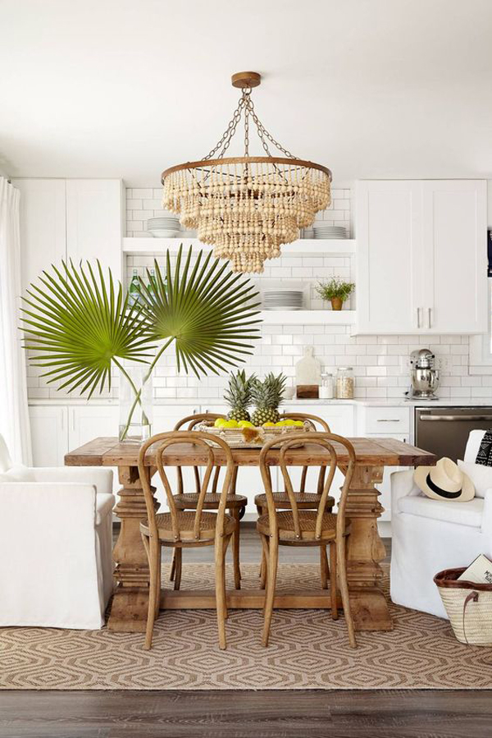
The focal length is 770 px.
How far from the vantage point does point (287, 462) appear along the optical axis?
348cm

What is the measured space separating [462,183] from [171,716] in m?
5.11

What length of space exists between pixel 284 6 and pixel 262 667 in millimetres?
2874

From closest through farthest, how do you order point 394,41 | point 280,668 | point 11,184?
1. point 280,668
2. point 394,41
3. point 11,184

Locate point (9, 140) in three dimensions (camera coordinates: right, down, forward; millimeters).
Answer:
(-1663, -1602, 5434)

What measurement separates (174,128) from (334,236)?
194 cm

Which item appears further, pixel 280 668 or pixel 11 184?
pixel 11 184

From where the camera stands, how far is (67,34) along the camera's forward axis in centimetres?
377

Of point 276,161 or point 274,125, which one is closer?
point 276,161

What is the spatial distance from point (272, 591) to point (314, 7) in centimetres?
263

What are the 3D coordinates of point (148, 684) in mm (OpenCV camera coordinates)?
(-378, 1216, 2984)

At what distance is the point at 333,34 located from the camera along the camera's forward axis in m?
3.79

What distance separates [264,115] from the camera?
4914 millimetres

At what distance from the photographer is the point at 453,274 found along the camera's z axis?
6.44 metres

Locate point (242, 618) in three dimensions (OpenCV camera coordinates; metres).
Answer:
(-0.02, 1.22, 3.78)

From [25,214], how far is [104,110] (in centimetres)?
184

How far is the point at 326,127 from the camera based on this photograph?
5.20 m

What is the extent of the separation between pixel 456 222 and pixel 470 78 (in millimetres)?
2183

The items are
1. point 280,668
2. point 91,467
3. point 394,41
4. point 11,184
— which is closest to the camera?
point 280,668

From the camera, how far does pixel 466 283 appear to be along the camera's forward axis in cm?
645

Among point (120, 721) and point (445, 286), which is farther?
point (445, 286)

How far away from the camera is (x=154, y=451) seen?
3.59m

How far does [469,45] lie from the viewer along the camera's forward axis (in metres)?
3.93
